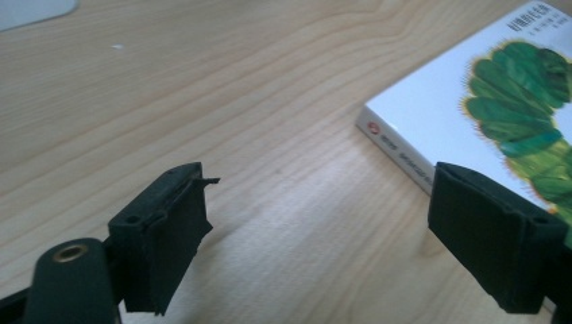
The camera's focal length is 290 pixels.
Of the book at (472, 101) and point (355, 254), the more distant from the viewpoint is the book at (472, 101).
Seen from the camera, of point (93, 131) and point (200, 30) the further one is point (200, 30).
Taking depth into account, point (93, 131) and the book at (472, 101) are 18.0 cm apart.
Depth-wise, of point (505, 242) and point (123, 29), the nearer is point (505, 242).
